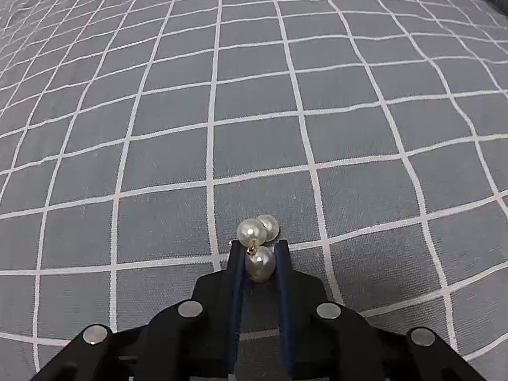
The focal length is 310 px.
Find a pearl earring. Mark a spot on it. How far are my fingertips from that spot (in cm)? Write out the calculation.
Where the fingertips would meet: pixel (265, 260), depth ≈ 12.9 cm
Pearl earring: pixel (260, 230), depth ≈ 12.6 cm
Forward = object depth - fingertip depth = 12.6 - 12.9 = -0.3 cm
Right of the fingertips ≈ -0.2 cm
Down from the fingertips ≈ -1.4 cm
Distance = sqrt(forward^2 + right^2 + down^2) = sqrt((-0.3)^2 + (-0.2)^2 + (-1.4)^2) = 1.4 cm
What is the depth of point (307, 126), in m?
0.162
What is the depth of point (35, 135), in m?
0.175
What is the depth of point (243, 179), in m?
0.147
